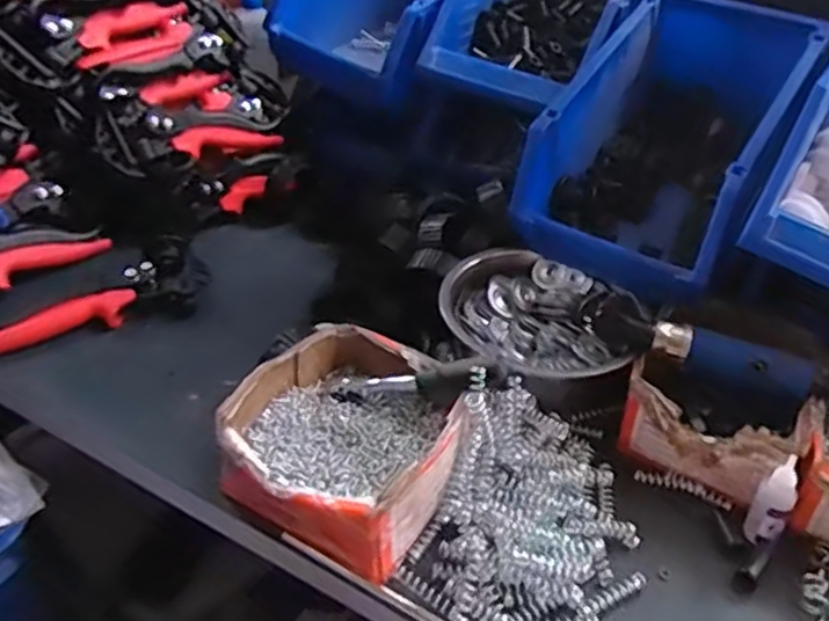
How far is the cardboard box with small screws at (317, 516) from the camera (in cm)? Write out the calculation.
Opposite edges: (231, 392), (434, 513)
Real span ~ 17.4 cm
Span in the image = sqrt((434 - 231)**2 + (513 - 392)**2) = 236 px
Focal length ~ 720 px
Depth = focal length * real span / span in the image = 720 * 17.4 / 236 = 53.1 cm
